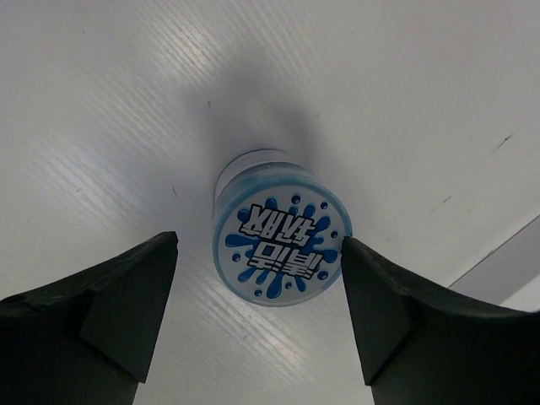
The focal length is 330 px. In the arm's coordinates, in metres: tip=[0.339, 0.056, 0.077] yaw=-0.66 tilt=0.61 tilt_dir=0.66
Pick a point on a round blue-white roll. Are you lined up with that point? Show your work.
Round blue-white roll: at (281, 245)
Going straight down, the gripper lands at: (256, 242)
Error right in the image ~ 0.011 m
Error up in the image ~ -0.001 m
Image right, in the arm's axes = (cos(yaw), sin(yaw)) = (cos(-0.66), sin(-0.66)) = (0.790, -0.613)
Image up, in the arm's axes = (-sin(yaw), cos(yaw)) = (0.613, 0.790)
Move = error right * image right + error up * image up = 0.011 * (0.790, -0.613) + (-0.001) * (0.613, 0.790) = (0.008, -0.008) m
New position = tip + move = (0.339, 0.056) + (0.008, -0.008) = (0.347, 0.048) m
Length of the move = sqrt(0.008**2 + (-0.008)**2) = 0.011 m
Lined up (within 0.02 m)? 0.011 < 0.02, so yes
